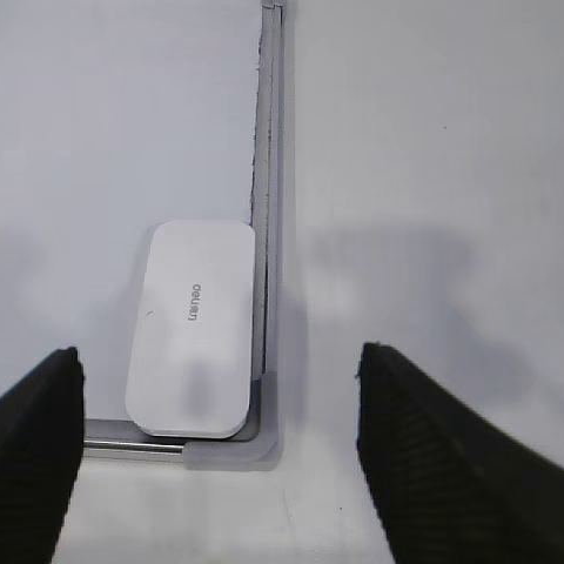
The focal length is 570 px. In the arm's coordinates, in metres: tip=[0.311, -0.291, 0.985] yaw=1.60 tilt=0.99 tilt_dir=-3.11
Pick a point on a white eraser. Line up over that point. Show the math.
White eraser: at (192, 330)
Going straight down, the gripper lands at: (212, 522)
Offset right in the picture ≈ -0.011 m
Offset up in the picture ≈ 0.098 m
Picture right, in the arm's axes = (cos(yaw), sin(yaw)) = (cos(1.60), sin(1.60)) = (-0.029, 1.000)
Picture up, in the arm's axes = (-sin(yaw), cos(yaw)) = (-1.000, -0.029)
Move = offset right * picture right + offset up * picture up = -0.011 * (-0.029, 1.000) + 0.098 * (-1.000, -0.029) = (-0.098, -0.014) m
Goal = tip + move = (0.311, -0.291) + (-0.098, -0.014) = (0.213, -0.305) m
Length of the move = sqrt((-0.098)^2 + (-0.014)^2) = 0.099 m
Already lined up (within 0.02 m)? 0.099 >= 0.02, so no
